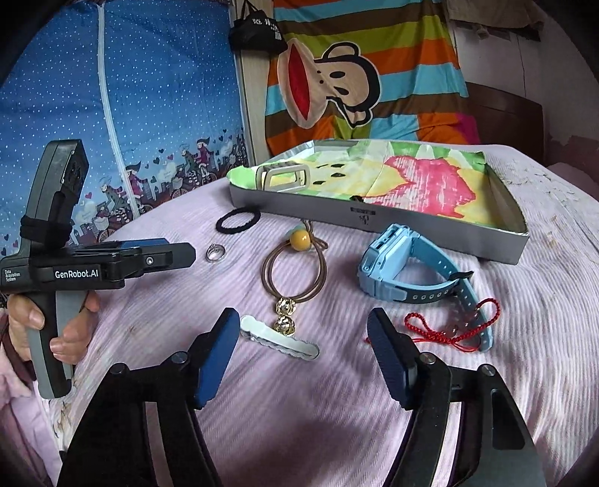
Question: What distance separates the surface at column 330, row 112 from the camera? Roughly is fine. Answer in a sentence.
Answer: The distance from the camera to the surface at column 330, row 112 is 1.14 metres.

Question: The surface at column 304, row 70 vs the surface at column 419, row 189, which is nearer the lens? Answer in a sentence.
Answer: For the surface at column 304, row 70 versus the surface at column 419, row 189, closer to the camera is the surface at column 419, row 189.

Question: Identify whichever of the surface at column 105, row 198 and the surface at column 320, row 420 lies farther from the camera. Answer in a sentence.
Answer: Of the surface at column 105, row 198 and the surface at column 320, row 420, the more remote from the camera is the surface at column 105, row 198.

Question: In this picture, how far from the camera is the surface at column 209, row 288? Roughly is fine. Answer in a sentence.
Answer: The camera is separated from the surface at column 209, row 288 by 0.17 metres.

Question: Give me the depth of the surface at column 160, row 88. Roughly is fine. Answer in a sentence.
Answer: The z-distance from the camera to the surface at column 160, row 88 is 0.63 metres.

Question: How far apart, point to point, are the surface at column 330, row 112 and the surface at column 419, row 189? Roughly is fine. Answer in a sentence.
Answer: distance from the surface at column 330, row 112 to the surface at column 419, row 189 is roughly 1.13 metres

